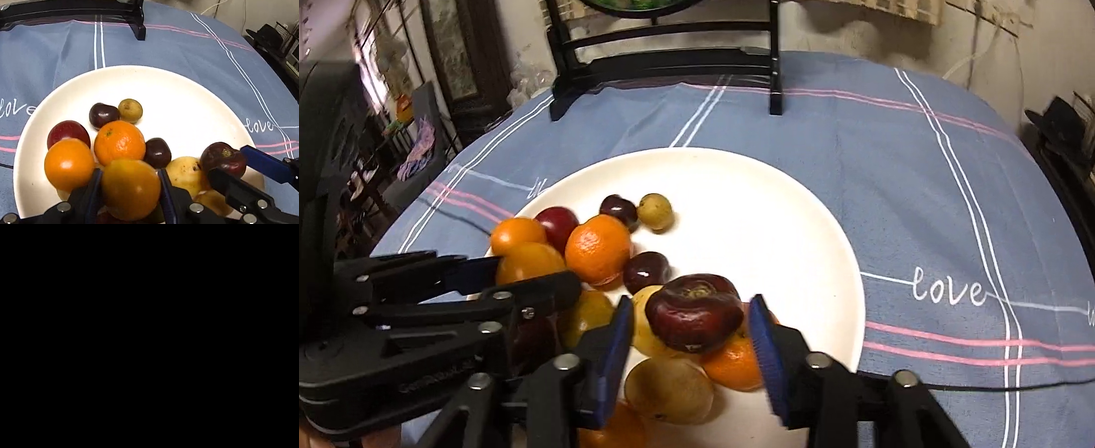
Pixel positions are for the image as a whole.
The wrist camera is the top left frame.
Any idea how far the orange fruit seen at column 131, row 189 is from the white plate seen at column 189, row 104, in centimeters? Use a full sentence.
As the crow flies, the orange fruit seen at column 131, row 189 to the white plate seen at column 189, row 104 is 16.9 centimeters.
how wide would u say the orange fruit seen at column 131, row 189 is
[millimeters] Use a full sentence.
The real-world width of the orange fruit seen at column 131, row 189 is close to 33 millimeters.
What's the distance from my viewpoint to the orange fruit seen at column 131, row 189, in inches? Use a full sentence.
The camera sees the orange fruit seen at column 131, row 189 at a depth of 3.6 inches.
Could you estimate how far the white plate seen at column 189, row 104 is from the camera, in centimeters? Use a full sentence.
The distance between the lens and the white plate seen at column 189, row 104 is 22.9 centimeters.
